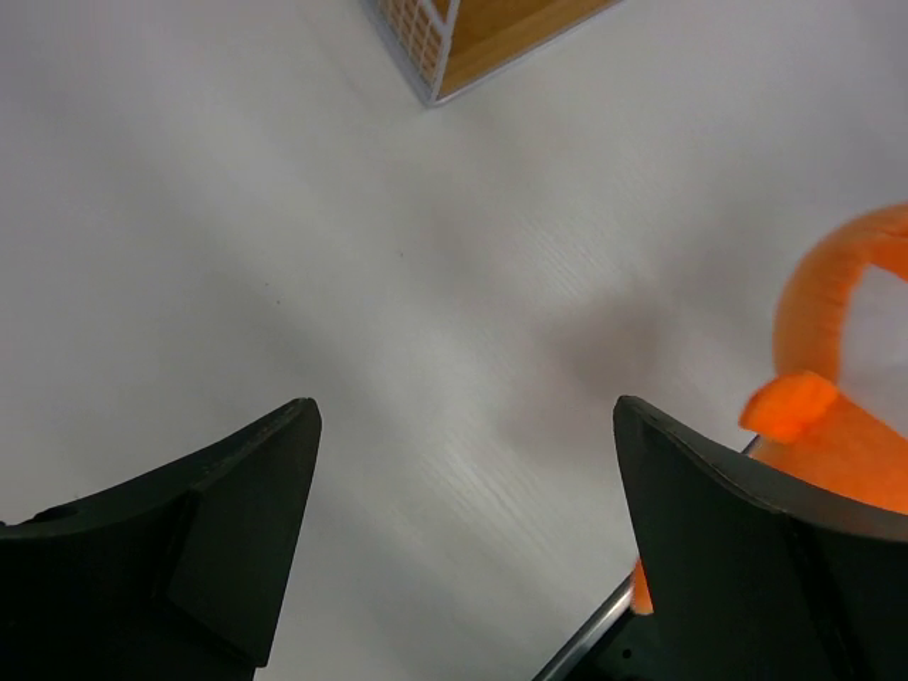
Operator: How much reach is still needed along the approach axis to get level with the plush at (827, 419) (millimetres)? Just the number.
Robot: 35
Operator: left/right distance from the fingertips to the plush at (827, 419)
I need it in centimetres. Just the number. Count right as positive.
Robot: 14.3
